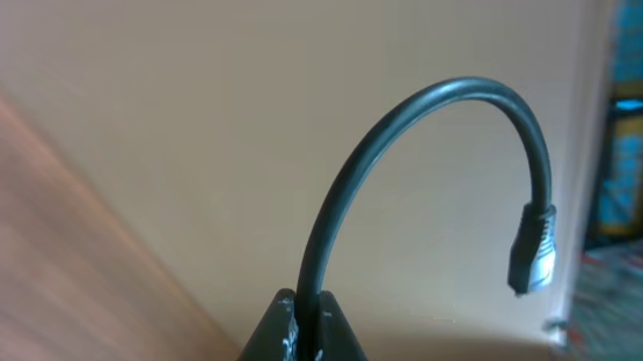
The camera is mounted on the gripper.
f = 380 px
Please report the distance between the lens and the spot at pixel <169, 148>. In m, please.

approx. 0.553m

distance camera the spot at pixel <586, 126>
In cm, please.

approx. 53.9cm

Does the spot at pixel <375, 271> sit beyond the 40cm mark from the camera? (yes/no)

yes

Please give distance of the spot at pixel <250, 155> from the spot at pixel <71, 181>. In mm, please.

approx. 288mm

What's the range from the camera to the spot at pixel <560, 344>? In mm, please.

approx. 923mm

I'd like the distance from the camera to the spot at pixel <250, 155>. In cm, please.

approx. 56.3cm

